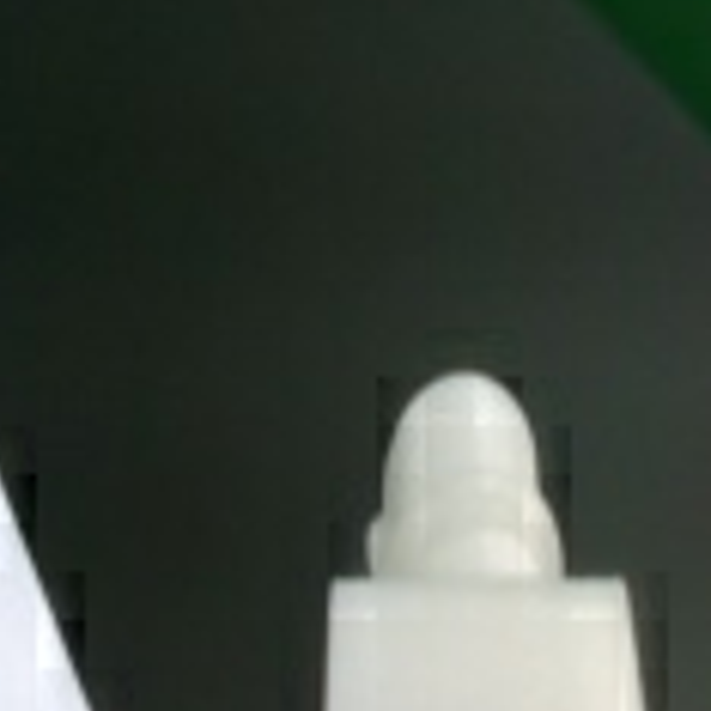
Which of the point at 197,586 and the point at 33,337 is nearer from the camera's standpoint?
the point at 197,586

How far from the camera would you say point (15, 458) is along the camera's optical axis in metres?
0.275

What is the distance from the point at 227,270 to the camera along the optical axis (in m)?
0.319

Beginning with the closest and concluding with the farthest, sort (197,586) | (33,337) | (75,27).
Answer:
1. (197,586)
2. (33,337)
3. (75,27)

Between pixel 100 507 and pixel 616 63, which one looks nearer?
pixel 100 507

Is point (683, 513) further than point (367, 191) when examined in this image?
No

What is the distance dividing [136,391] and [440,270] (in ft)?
0.332

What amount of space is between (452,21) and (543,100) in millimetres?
46

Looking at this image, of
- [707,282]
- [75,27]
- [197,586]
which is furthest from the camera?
[75,27]

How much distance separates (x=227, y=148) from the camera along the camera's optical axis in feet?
1.152

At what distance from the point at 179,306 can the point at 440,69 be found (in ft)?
0.421

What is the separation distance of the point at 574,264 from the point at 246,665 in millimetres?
147

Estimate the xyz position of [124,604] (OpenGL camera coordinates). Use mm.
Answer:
(-59, -36, -251)

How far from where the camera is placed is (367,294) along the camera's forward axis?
315mm

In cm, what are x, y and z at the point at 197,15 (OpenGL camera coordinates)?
(-6.2, 7.5, -39.1)

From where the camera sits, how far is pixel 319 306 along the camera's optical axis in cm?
31.1

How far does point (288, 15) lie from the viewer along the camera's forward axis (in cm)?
39.5

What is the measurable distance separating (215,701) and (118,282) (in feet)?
0.346

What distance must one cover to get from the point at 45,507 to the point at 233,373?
58 mm

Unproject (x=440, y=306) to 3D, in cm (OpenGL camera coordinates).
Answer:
(2.8, 0.9, -31.3)

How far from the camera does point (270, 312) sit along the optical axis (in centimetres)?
30.9

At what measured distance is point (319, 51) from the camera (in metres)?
0.384

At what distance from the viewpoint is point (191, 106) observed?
1.186 ft
